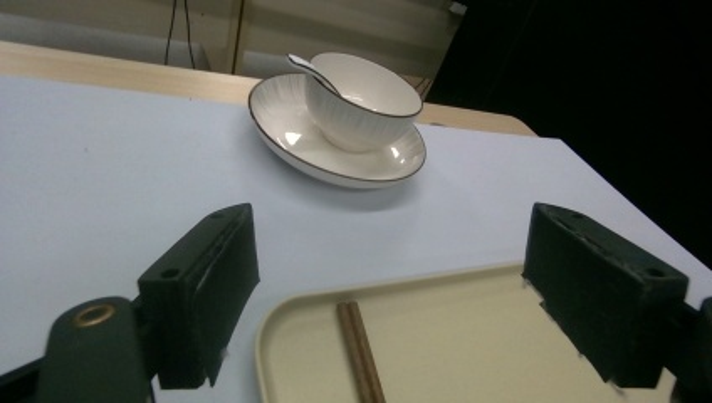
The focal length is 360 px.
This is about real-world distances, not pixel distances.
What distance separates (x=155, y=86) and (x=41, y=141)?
0.154 m

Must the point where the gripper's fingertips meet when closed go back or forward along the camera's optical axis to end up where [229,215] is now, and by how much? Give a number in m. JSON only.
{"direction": "back", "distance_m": 0.022}

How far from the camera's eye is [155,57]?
1.196 meters

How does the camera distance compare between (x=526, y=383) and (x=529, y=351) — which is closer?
(x=526, y=383)

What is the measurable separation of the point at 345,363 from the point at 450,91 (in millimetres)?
1370

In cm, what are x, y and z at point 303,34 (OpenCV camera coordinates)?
(-20.5, -66.5, 144.8)

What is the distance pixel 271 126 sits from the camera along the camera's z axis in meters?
0.344

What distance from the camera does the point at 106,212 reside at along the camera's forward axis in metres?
0.229

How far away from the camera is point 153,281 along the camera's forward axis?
65mm

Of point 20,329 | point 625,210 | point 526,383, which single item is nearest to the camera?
point 20,329

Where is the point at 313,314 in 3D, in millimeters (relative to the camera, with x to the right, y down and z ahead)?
(-25, 70, 223)

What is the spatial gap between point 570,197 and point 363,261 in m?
0.351

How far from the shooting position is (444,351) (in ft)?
0.786

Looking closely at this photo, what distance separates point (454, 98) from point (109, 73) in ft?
4.103

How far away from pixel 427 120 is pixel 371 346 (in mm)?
387

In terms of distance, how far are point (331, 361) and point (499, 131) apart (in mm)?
516

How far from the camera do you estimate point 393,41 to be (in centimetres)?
161.8

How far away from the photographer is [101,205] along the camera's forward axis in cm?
23.2

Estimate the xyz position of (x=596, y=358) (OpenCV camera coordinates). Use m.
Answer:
(0.049, 0.032, 0.072)

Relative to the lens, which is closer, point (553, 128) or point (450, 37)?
point (553, 128)

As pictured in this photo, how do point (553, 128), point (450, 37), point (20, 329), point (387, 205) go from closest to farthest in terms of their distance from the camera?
point (20, 329) < point (387, 205) < point (553, 128) < point (450, 37)

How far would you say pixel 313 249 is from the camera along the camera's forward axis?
0.268 metres

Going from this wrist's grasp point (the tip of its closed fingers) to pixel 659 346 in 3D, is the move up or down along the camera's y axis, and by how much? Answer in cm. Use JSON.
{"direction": "down", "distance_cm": 2.0}

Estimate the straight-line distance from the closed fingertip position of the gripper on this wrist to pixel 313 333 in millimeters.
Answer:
130

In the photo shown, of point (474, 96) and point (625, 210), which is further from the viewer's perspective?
point (474, 96)

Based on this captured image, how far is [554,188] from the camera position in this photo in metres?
0.485

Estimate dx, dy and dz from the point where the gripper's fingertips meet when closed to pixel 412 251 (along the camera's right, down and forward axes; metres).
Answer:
(0.037, 0.035, 0.190)
